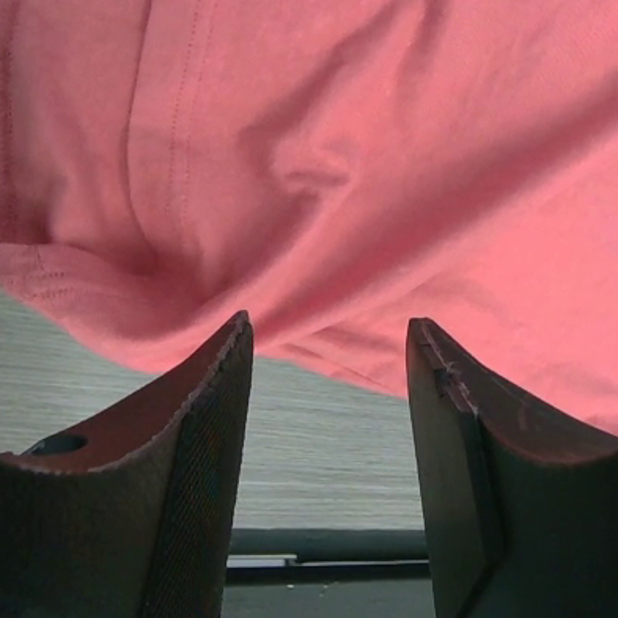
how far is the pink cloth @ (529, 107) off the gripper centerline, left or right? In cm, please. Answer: Something like 8.6 centimetres to the right.
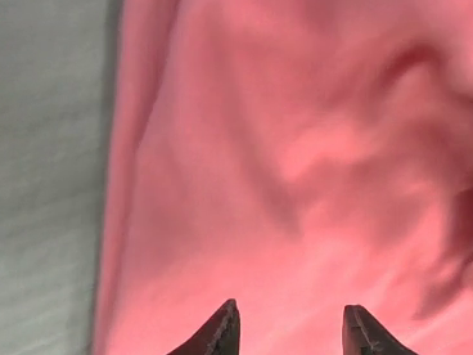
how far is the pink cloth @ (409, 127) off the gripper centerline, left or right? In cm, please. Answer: Something like 4.5 centimetres to the right.
